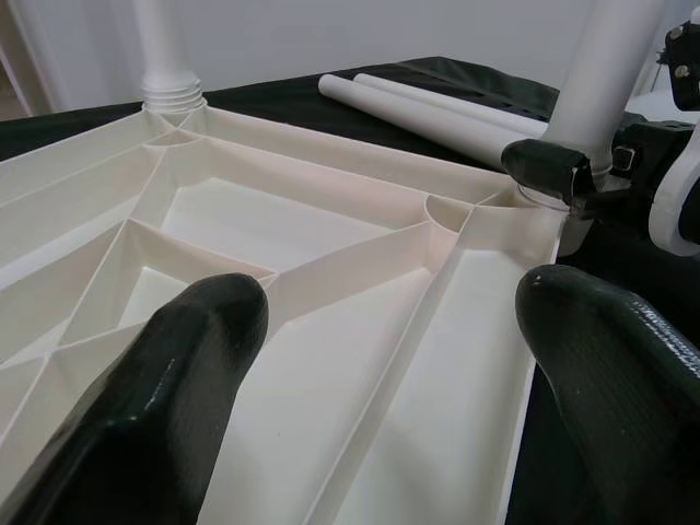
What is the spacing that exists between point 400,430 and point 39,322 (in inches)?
6.64

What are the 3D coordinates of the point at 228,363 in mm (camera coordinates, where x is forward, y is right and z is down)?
(81, -23, 19)

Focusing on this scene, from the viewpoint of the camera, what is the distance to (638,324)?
0.068 meters

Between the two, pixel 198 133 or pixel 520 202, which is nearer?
pixel 520 202

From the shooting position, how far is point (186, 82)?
35.1 cm

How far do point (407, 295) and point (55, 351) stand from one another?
0.509 ft

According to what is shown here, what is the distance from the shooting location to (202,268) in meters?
0.227

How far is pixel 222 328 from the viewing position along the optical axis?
7.9 cm

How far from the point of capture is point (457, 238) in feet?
0.800

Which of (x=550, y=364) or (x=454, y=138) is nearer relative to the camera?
(x=550, y=364)

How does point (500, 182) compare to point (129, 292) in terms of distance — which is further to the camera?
point (500, 182)

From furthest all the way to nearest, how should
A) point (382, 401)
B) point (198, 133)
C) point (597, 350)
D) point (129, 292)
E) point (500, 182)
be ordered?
point (198, 133)
point (500, 182)
point (129, 292)
point (382, 401)
point (597, 350)

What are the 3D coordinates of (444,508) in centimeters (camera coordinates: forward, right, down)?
(14.9, 3.1, 8.3)

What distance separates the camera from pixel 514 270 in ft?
0.820

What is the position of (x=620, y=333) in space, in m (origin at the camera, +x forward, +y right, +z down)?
(0.069, 0.042, 0.011)

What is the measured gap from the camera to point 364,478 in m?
0.159

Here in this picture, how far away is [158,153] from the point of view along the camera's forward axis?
1.022ft

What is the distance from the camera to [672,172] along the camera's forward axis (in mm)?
208

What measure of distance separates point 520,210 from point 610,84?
78 mm

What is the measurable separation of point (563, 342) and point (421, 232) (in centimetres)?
16.9

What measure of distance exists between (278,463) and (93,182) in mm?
229

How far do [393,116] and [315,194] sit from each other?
16.2cm

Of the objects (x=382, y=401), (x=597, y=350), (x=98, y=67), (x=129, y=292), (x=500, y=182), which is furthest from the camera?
(x=98, y=67)
